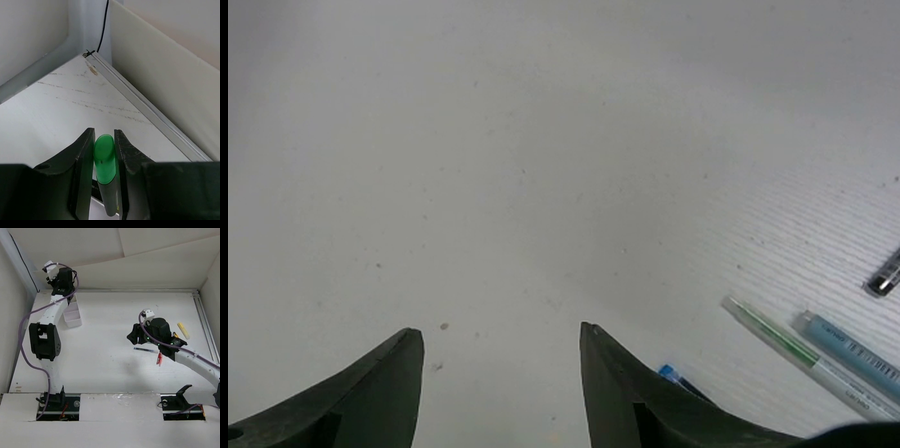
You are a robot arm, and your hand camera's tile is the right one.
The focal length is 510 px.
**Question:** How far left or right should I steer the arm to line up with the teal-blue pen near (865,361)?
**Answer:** 17.4 cm to the right

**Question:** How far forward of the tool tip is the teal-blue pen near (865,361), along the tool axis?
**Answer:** 4.1 cm

